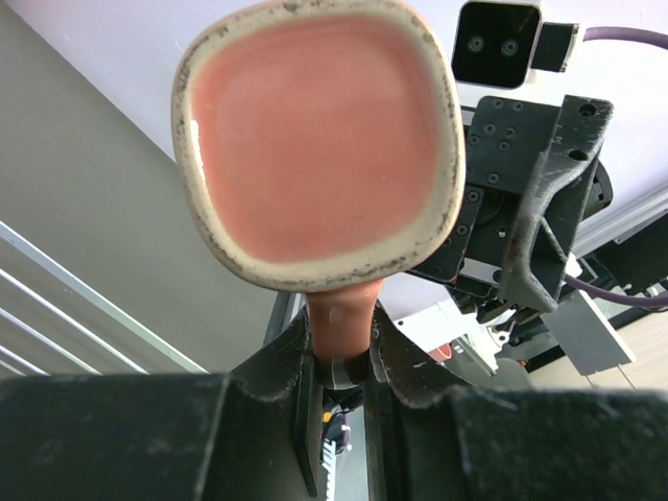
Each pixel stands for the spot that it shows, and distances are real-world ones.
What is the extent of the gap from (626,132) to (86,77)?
927mm

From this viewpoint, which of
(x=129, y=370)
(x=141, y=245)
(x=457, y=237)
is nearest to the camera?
(x=457, y=237)

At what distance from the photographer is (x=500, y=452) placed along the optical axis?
0.03 metres

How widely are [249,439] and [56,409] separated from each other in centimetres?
2.3

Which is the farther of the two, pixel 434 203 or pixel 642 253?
pixel 642 253

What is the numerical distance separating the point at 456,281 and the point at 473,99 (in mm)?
108

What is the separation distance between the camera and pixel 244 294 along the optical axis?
0.64 meters

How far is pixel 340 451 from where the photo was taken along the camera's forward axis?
604mm

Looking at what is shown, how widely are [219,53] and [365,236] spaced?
34mm

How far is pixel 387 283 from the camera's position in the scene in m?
0.88

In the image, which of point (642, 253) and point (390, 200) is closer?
point (390, 200)

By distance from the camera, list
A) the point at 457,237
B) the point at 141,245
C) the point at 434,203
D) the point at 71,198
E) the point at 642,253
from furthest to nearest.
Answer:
the point at 642,253 > the point at 141,245 > the point at 71,198 > the point at 457,237 > the point at 434,203

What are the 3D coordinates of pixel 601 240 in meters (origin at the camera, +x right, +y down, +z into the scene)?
(0.519, -0.021, 0.799)

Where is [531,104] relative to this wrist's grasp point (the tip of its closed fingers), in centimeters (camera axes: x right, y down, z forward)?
(9.4, -9.1, 5.1)

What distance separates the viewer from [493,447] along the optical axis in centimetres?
3.0

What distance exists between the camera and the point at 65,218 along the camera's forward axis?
0.46 meters

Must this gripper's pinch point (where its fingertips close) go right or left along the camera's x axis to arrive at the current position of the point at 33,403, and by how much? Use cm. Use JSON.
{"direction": "left", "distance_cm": 2.6}

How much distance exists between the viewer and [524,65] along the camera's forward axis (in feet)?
0.72

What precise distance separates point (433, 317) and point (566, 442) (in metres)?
0.53

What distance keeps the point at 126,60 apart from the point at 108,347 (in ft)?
1.58

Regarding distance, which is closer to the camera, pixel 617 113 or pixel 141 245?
pixel 141 245

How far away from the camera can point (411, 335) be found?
0.53 meters

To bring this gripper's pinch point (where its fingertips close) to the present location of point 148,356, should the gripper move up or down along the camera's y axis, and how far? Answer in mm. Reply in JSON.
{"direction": "down", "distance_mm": 95}

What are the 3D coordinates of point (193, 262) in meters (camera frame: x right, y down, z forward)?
(-0.210, 0.016, 0.587)

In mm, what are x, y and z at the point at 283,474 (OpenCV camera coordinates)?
(-9, 36, 65)

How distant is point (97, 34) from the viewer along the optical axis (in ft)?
2.08

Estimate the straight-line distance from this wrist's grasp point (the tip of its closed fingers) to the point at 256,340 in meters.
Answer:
0.48
